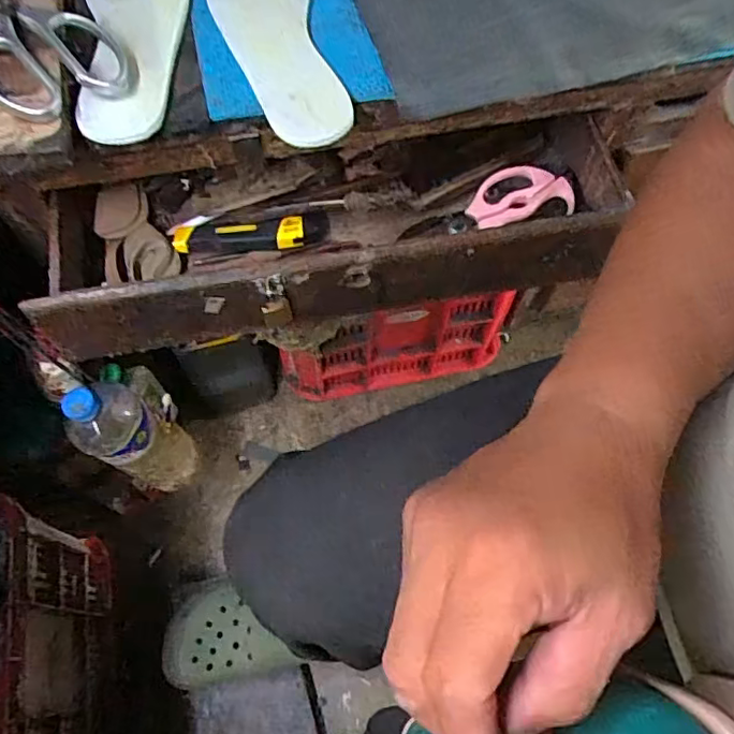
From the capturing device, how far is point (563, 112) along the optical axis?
59.3cm

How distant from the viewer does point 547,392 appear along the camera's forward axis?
0.907 feet

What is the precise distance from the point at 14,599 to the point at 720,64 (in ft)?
2.71

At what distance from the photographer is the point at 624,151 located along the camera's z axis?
65.5cm

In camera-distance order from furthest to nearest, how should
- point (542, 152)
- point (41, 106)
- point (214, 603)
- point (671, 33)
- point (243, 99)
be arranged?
point (214, 603)
point (542, 152)
point (671, 33)
point (243, 99)
point (41, 106)

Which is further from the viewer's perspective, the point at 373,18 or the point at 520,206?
the point at 520,206

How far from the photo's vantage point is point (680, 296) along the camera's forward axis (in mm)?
284

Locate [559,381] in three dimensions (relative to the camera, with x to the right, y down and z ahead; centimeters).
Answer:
(8.5, 0.6, 27.6)

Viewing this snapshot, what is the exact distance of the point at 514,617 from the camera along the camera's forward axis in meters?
0.20

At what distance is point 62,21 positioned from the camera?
0.48m

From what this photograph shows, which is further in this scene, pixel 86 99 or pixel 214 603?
pixel 214 603

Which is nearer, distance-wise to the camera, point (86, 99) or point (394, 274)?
point (86, 99)

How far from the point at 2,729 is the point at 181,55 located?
0.60 metres

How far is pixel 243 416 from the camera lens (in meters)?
0.97

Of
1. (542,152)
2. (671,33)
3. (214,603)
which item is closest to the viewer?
(671,33)

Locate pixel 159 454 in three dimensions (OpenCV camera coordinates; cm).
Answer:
(-23.0, 9.7, 69.5)

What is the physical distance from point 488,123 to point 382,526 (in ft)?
1.27

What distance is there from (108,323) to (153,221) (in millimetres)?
128

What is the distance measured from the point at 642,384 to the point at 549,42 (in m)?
0.42

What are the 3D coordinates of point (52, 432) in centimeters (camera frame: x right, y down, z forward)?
(-31.7, 6.6, 63.1)

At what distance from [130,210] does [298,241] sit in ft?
0.53

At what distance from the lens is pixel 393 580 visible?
376 mm

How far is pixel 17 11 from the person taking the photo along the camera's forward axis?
0.47 metres
